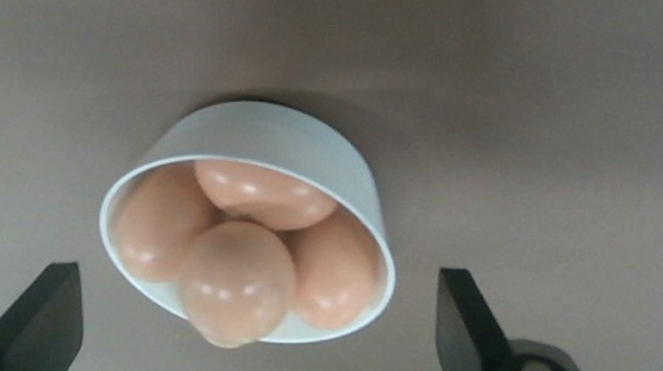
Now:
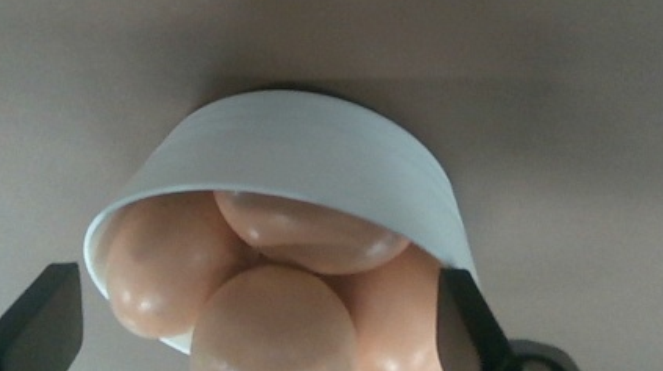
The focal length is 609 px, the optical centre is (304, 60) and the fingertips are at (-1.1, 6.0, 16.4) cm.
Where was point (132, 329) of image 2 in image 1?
[135, 279]
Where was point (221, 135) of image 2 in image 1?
[204, 128]
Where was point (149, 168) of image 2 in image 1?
[153, 152]
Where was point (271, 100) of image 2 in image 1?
[244, 106]
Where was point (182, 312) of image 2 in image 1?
[171, 260]
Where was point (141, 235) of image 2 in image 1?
[144, 204]
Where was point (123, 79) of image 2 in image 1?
[134, 91]
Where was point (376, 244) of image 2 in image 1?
[311, 207]
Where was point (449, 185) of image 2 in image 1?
[371, 173]
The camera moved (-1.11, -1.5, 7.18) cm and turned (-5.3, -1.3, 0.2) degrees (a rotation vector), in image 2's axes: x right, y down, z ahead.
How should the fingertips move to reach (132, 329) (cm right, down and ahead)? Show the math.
Same point in image 1: (135, 279)
Lens distortion: small
Without the rotation = (135, 279) rotated by (5.3, 1.3, -0.2) degrees = (155, 217)
Shift in y = 217 - 329 = -112 px
Pixels from centre = 217 - 60 = 157 px
Depth = (focal length * move down - pixels from centre * move ahead) / shift = (609 * (-1.5) - 157 * 7.18) / (-112) = (-913.5 - 1127.26) / (-112) = -2040.76 / (-112) = 18.2 cm
Right of the camera = (x - centre x) * depth / focal length = (132 - 304) * 18.2 / 609 = -5.1 cm
Down from the camera = (y - centre y) * depth / focal length = (329 - 60) * 18.2 / 609 = 8.0 cm
From the fingertips = (right, down, depth) - fingertips = (-5.1, 8.0, 18.2) - (-1.1, 6.0, 16.4) = (-4.0, 2.0, 1.8) cm
Would closing now pinch that exact spot? no
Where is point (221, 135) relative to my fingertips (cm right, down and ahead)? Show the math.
Same point in image 1: (204, 128)
Lens distortion: small
Without the rotation = (204, 128) rotated by (5.3, 1.3, -0.2) degrees = (219, 72)
Shift in y = 72 - 135 = -63 px
Pixels from centre = 72 - 60 = 12 px
Depth = (focal length * move down - pixels from centre * move ahead) / shift = (609 * (-1.5) - 12 * 7.18) / (-63) = (-913.5 - 86.16) / (-63) = -999.66 / (-63) = 15.9 cm
Right of the camera = (x - centre x) * depth / focal length = (221 - 304) * 15.9 / 609 = -2.2 cm
Down from the camera = (y - centre y) * depth / focal length = (135 - 60) * 15.9 / 609 = 2.0 cm
From the fingertips = (right, down, depth) - fingertips = (-2.2, 2.0, 15.9) - (-1.1, 6.0, 16.4) = (-1.1, -4.0, -0.5) cm
Would closing now pinch that exact spot? no
